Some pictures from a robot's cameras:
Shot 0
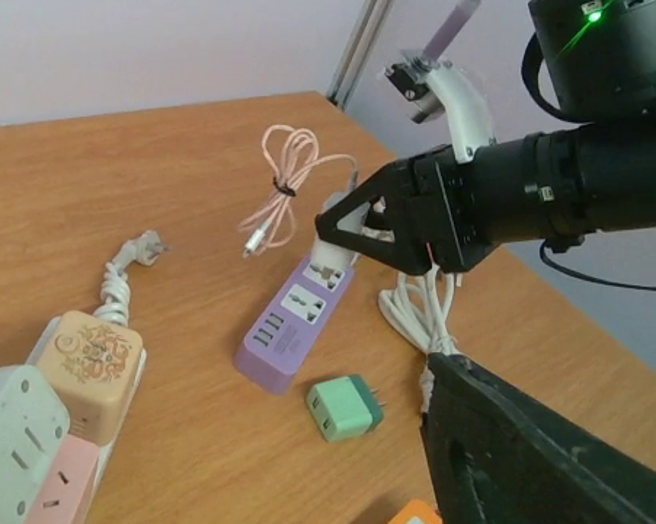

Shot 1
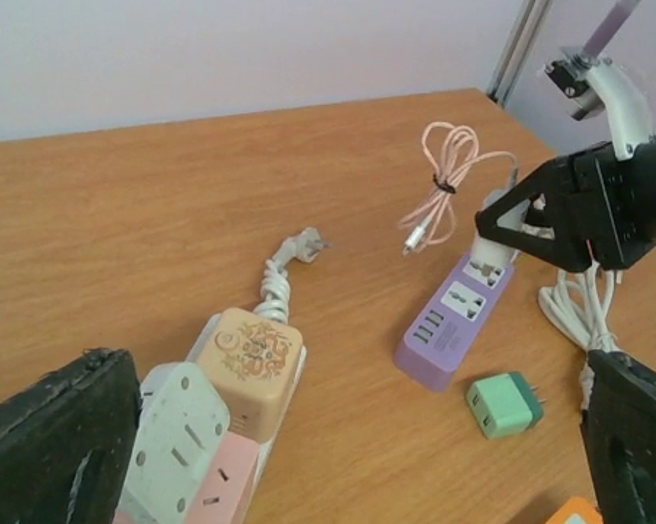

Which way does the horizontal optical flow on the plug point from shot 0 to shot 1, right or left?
right
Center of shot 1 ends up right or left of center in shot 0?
left
